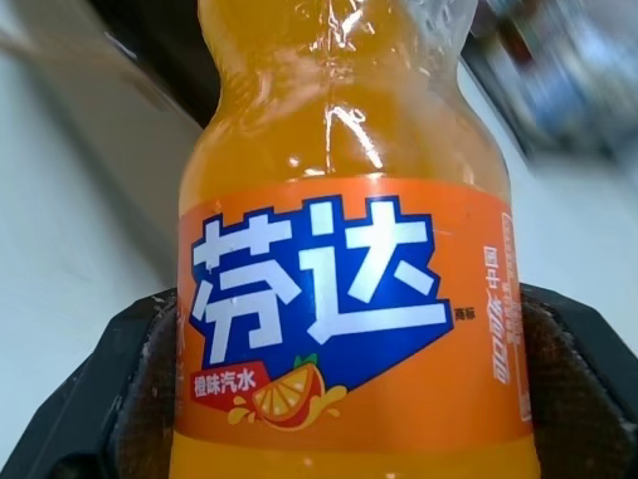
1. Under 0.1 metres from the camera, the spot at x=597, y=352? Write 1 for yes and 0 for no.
1
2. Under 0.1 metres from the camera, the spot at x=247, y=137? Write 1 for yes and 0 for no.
1
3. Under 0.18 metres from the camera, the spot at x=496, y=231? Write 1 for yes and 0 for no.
1
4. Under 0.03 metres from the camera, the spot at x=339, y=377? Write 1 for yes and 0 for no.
0
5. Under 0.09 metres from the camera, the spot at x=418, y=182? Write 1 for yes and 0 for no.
1
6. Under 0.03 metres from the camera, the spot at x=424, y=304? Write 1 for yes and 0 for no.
0
